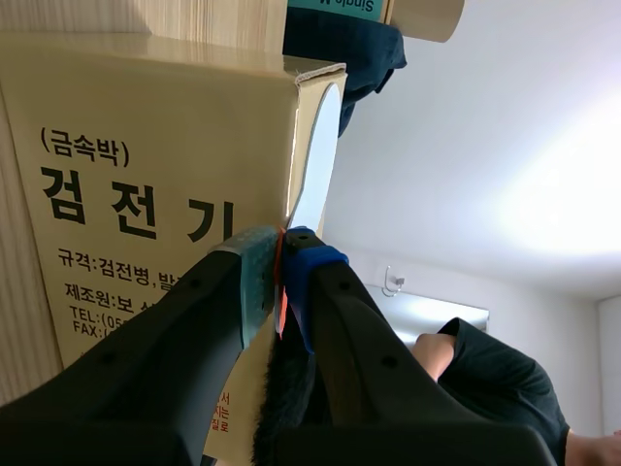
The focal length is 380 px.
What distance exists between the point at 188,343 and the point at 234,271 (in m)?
0.022

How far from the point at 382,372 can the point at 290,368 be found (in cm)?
8.9

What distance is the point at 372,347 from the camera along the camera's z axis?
0.225 ft

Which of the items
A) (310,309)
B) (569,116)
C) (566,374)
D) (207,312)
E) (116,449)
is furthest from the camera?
(566,374)

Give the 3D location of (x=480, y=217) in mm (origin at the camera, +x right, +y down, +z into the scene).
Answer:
(797, -63, 1838)

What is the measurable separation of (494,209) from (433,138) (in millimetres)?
557

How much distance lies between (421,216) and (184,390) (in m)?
1.979

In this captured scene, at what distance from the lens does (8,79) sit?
0.380 feet

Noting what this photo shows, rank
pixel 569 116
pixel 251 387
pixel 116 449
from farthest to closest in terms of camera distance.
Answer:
pixel 569 116
pixel 251 387
pixel 116 449

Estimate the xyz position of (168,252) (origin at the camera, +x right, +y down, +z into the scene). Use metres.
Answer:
(-0.052, 0.008, 0.134)

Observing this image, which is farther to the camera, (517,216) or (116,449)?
(517,216)

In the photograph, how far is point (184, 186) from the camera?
11.8cm

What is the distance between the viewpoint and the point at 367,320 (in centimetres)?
7.6

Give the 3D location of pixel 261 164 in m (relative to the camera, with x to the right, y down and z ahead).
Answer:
(-0.016, -0.019, 0.111)

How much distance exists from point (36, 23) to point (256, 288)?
12.7cm

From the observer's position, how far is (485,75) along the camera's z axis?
3.667ft

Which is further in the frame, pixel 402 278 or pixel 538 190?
pixel 402 278

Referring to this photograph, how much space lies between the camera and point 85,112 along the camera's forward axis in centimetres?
11.6

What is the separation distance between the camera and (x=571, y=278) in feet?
7.134

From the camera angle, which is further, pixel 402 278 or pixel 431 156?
pixel 402 278

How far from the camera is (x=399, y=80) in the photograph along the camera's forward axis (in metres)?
1.216

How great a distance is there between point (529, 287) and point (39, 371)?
2.739 meters

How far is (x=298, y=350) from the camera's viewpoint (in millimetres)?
144
